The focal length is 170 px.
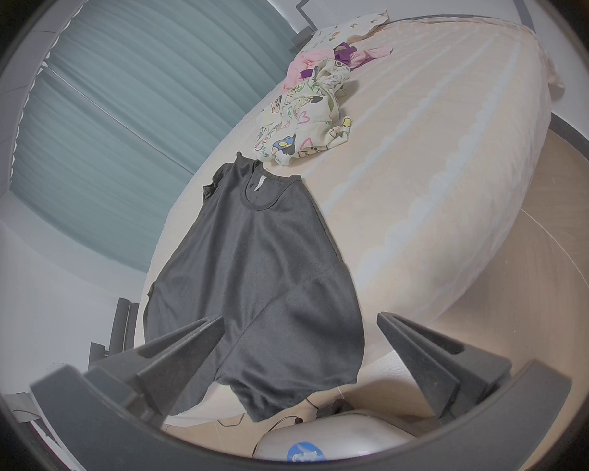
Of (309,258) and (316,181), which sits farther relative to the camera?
(316,181)

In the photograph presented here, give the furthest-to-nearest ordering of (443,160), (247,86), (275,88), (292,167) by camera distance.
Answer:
(247,86)
(275,88)
(292,167)
(443,160)

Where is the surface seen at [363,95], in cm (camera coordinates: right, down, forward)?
(12.4, -25.0, 23.3)

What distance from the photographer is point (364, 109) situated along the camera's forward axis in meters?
0.213

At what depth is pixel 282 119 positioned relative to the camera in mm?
284

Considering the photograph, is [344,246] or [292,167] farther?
[292,167]

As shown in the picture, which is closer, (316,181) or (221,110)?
(316,181)

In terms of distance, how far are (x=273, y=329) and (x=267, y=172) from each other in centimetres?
25.3

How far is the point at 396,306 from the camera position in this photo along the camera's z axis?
0.111 metres

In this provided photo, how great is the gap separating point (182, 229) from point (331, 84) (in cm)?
61.5

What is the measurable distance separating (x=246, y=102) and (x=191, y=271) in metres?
1.630

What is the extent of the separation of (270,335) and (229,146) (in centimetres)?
84.7

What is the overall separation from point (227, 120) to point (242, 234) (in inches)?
62.97

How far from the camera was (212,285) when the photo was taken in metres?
0.231

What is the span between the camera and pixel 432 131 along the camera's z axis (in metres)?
0.125

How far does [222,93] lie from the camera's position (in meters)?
1.137

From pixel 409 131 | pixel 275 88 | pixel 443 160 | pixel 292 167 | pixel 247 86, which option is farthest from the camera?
pixel 247 86

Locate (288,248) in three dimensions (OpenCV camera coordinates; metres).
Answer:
(-0.006, 0.013, 0.172)

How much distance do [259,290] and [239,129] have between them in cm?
97.0

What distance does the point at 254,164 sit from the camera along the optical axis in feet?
1.082

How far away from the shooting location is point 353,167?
0.172 metres

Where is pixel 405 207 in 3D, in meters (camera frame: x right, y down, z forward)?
(0.089, -0.022, 0.119)

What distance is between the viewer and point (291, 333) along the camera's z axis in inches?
5.13
